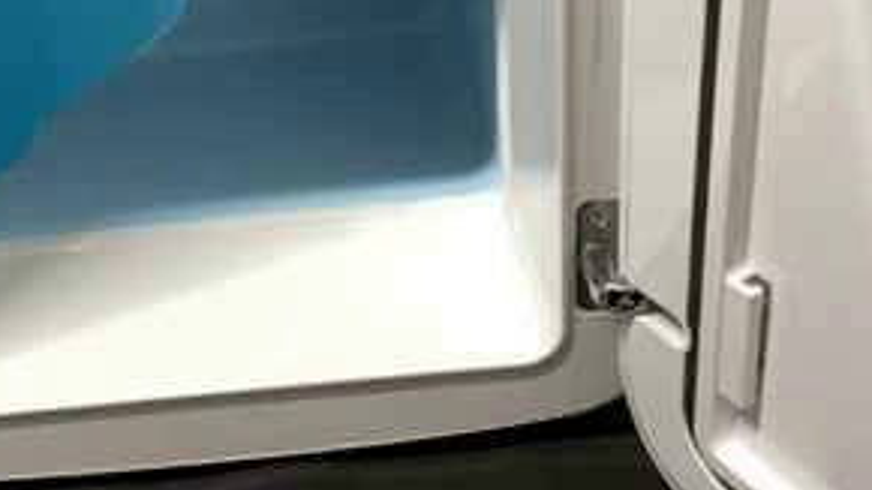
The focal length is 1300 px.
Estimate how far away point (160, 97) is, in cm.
51.1
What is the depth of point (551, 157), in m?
0.35
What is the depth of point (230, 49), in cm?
53.3
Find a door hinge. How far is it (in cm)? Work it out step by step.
Pixel: (608, 290)
Opposite edges: (581, 207), (620, 314)
Size in the image = √((620 − 581)² + (314 − 207)²) = 114 px
Physical size ≈ 2.9 cm
Depth = focal length × physical size / size in the image = 1300 × 2.9 / 114 = 33.1 cm
